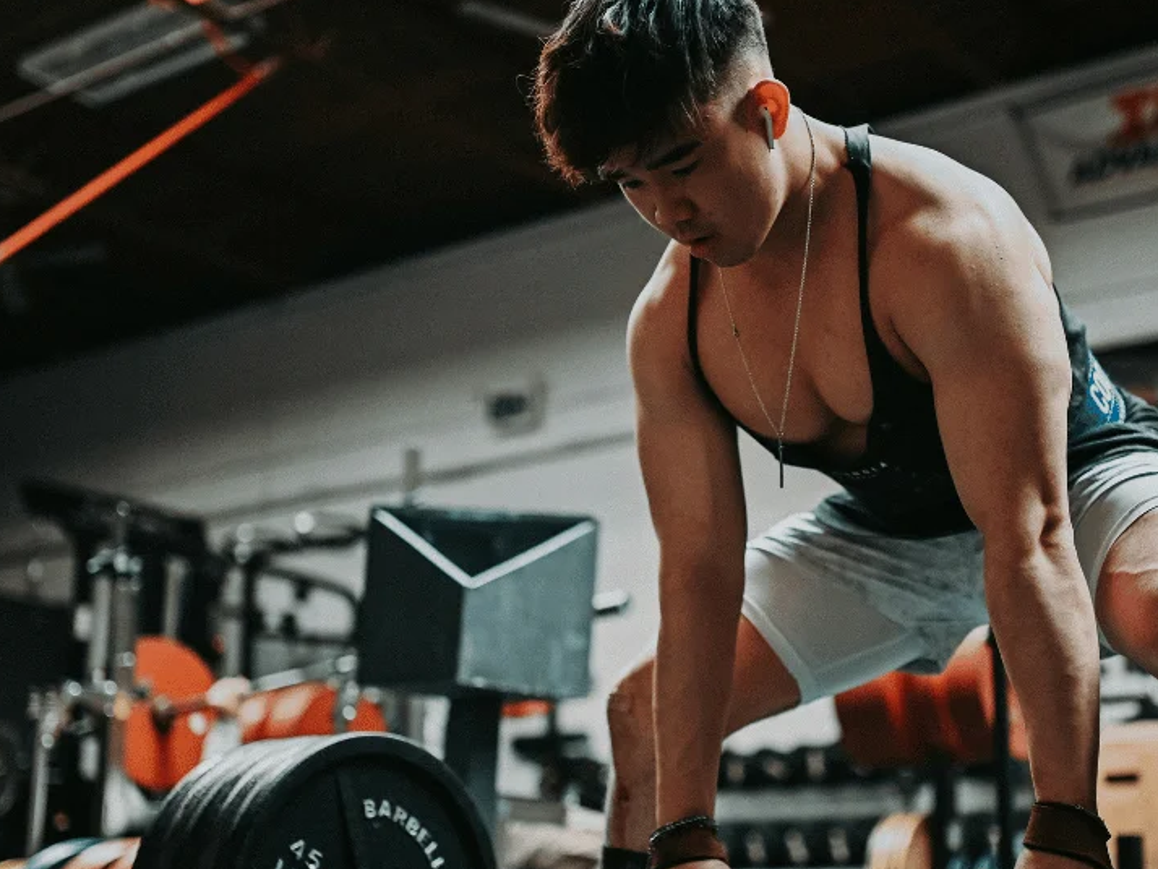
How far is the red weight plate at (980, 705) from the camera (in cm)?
477.0
